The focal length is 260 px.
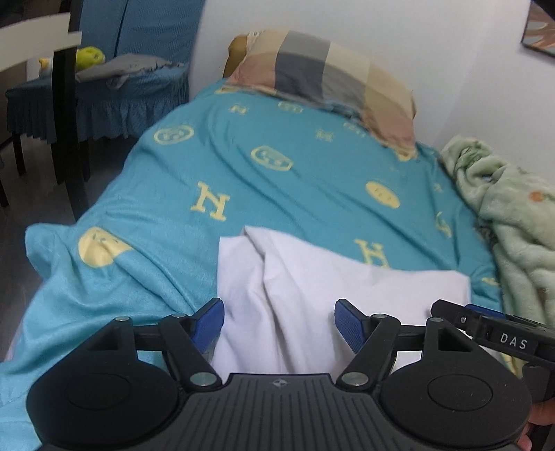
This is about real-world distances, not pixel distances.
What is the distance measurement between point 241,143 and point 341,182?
0.596 feet

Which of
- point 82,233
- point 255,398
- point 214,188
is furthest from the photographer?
point 214,188

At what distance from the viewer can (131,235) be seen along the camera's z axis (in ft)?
0.695

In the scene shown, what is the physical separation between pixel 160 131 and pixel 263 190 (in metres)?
0.250

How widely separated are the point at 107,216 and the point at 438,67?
142.0cm

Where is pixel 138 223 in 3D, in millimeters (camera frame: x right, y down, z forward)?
(-138, -20, 229)

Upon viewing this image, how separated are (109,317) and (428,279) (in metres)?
0.289

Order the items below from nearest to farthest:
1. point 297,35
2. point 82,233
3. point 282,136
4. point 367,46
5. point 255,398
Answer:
point 255,398, point 82,233, point 282,136, point 297,35, point 367,46

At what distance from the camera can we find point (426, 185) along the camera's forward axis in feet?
1.999

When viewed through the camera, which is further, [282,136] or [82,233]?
[282,136]

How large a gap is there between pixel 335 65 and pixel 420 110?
1.909ft

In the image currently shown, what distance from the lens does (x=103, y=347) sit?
71 mm

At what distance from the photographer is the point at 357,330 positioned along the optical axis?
0.358 ft

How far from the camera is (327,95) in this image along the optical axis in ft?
2.460

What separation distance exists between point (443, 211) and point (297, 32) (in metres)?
0.830

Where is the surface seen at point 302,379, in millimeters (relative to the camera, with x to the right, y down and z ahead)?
(6, 35, 61)

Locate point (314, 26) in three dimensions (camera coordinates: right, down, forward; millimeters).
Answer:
(143, -906, 797)

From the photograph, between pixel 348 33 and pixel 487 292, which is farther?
pixel 348 33

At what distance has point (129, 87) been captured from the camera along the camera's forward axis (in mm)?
602

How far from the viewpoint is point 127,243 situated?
20.0cm

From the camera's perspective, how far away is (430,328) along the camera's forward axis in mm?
83

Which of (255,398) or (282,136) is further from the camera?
(282,136)

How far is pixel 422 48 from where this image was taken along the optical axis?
2.667 feet
